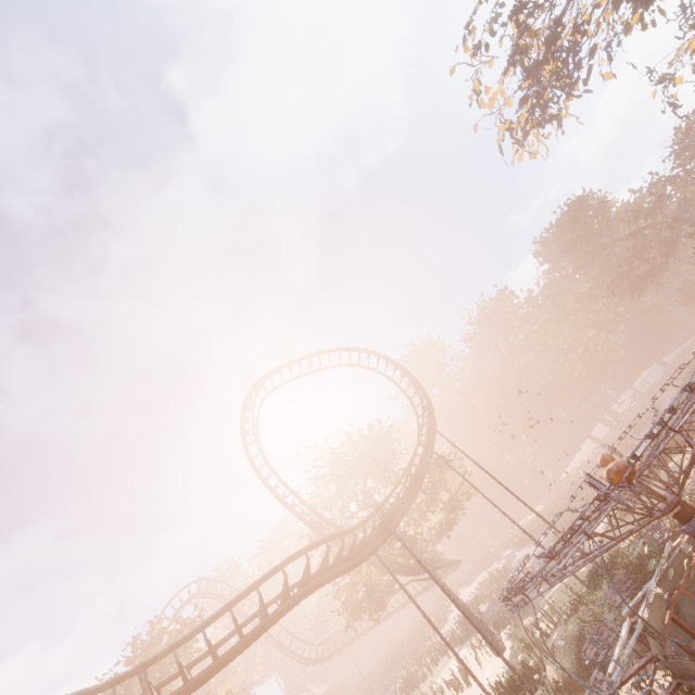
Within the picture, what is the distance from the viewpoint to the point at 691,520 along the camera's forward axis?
8.73 m

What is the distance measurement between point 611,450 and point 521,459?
63.6 meters

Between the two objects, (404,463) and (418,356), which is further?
(418,356)

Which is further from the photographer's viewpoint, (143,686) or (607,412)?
(607,412)

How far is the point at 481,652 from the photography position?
25.3 meters

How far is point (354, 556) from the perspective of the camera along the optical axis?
1528cm

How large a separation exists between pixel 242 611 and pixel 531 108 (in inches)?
2303

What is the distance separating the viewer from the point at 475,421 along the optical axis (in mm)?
66125

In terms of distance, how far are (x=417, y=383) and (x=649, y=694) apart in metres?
17.6

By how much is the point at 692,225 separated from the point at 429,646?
5454 centimetres

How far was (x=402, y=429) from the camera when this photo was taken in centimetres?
6838

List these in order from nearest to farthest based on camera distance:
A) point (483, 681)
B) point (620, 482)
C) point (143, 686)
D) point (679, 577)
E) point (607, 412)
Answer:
1. point (620, 482)
2. point (143, 686)
3. point (679, 577)
4. point (483, 681)
5. point (607, 412)

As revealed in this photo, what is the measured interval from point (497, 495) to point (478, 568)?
49.9ft

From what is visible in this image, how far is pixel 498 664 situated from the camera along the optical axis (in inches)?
909

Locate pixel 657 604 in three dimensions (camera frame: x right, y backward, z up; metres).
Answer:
(9.17, -10.28, -7.60)

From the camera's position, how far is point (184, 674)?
1048 centimetres

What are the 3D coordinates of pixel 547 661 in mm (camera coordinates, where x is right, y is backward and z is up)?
(9585, -16625, -15040)

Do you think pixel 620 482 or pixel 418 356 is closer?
pixel 620 482

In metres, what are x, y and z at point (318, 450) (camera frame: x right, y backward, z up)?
(-3.01, -36.31, -10.72)

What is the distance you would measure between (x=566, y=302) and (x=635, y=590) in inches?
2954

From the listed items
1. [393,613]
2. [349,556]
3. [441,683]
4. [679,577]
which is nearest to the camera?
[679,577]

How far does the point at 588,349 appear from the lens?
7862 centimetres

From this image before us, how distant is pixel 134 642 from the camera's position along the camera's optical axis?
83.9ft
